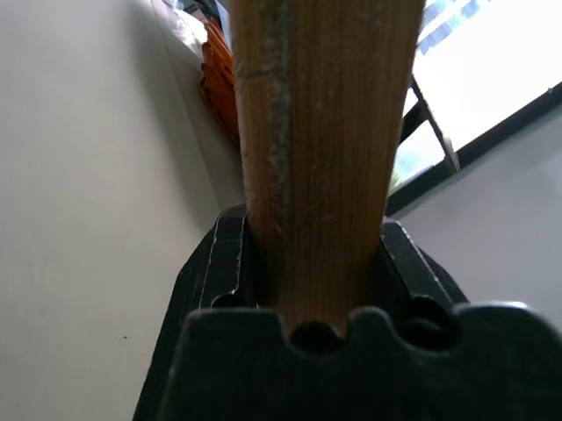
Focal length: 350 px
How far off is point (313, 88) from whoever took this picture?
6.8 centimeters
5 centimeters — is point (298, 248) closer than that to the camera?
No
Can you tell how far point (258, 216) is from the camera?
7.4 centimeters
Tell me the distance from the camera to point (186, 291).
6.9 centimeters
Is point (311, 135) nearer to the point the photo was taken from than point (37, 289)?
Yes
Depth of point (356, 174) from the viewer?
6.9 centimeters
